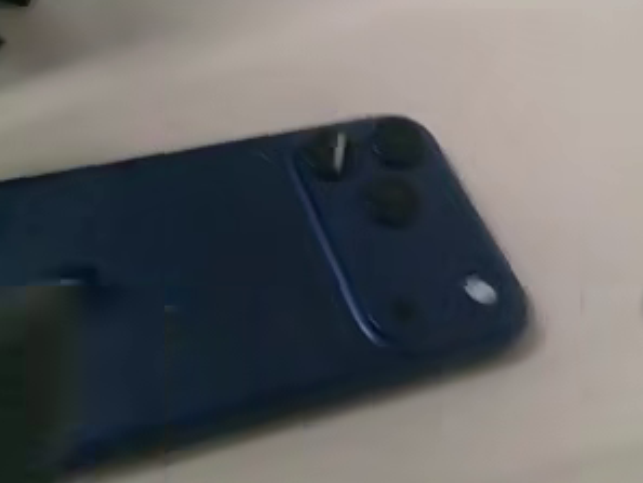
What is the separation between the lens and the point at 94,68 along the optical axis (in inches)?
9.29

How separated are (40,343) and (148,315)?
0.099 meters

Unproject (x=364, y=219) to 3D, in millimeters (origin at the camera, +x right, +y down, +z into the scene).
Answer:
(10, -5, 207)

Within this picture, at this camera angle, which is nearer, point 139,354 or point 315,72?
point 139,354

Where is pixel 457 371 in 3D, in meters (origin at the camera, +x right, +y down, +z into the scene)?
(0.030, 0.029, 0.190)

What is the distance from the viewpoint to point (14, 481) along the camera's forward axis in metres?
0.079

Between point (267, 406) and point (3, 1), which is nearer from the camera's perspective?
point (267, 406)

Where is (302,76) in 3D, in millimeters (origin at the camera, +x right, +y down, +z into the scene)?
(-6, -47, 243)

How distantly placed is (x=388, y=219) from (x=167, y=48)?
0.284 feet

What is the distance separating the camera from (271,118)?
0.760ft

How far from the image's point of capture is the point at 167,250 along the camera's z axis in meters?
0.196

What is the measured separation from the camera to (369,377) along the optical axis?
0.184 metres

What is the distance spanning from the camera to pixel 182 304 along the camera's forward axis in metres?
0.188

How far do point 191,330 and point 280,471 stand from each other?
0.036 meters

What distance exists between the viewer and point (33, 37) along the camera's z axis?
0.240 meters

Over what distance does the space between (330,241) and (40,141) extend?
8.0cm

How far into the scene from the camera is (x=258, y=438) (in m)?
0.177

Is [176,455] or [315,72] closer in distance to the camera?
[176,455]

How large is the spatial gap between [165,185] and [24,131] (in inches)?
1.71

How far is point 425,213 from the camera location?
0.211 meters

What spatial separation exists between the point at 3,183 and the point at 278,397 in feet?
0.275
